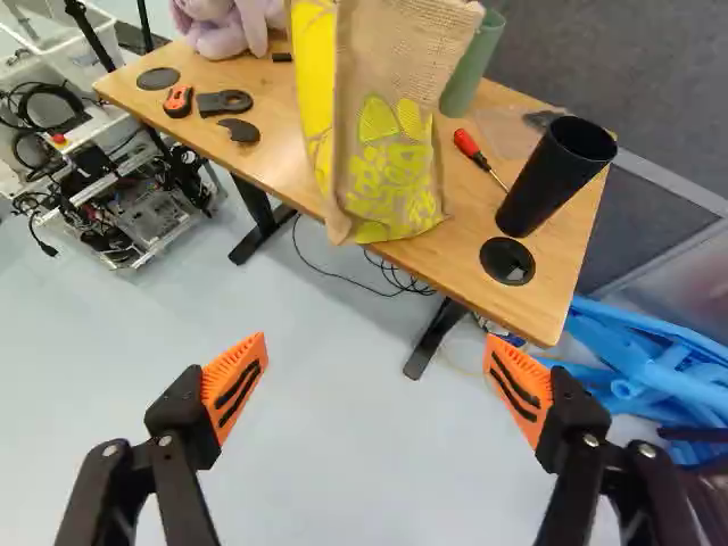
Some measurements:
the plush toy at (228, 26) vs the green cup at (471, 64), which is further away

plush toy

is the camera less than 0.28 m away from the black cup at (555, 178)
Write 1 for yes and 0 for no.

0

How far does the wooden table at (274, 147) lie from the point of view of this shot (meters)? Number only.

0.530

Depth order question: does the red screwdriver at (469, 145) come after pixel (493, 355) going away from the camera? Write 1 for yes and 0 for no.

1

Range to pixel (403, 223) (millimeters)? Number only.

397

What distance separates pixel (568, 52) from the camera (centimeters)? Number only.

65.1

